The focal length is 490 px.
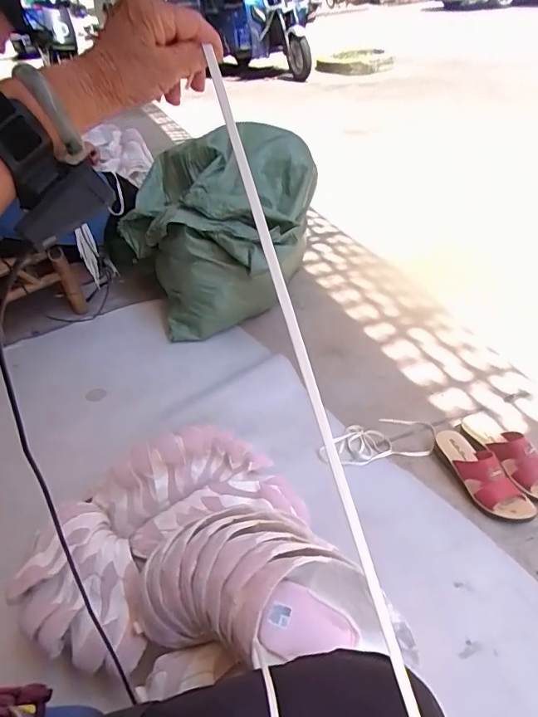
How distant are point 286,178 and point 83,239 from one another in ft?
1.99

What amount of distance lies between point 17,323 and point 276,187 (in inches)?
33.99

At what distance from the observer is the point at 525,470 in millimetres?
931

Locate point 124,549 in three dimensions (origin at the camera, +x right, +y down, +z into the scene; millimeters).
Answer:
(-221, 293, 748)

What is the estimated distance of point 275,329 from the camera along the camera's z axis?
148.4 cm

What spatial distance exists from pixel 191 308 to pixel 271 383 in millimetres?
388

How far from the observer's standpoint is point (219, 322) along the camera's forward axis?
1340 mm

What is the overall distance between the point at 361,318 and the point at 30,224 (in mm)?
1173

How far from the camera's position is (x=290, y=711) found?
1.261 feet

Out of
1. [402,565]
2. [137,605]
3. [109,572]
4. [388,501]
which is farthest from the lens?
[388,501]

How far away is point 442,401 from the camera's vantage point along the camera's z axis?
3.794 feet

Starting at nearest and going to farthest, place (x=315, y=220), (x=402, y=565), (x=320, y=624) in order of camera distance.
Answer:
1. (x=320, y=624)
2. (x=402, y=565)
3. (x=315, y=220)

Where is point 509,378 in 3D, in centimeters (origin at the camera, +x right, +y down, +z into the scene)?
(59.2, 5.0, 120.3)

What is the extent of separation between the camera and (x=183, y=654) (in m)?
0.63

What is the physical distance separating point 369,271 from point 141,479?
109.4 centimetres

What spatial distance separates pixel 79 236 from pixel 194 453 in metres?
0.73

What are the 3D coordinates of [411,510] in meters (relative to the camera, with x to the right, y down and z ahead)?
(0.268, 0.287, 0.920)

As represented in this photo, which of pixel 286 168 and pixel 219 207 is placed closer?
pixel 219 207

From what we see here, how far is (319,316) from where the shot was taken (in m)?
1.44

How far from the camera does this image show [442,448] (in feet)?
3.30

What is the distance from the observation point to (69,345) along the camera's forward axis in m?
1.43

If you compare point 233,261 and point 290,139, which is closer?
point 233,261

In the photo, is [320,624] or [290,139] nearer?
[320,624]
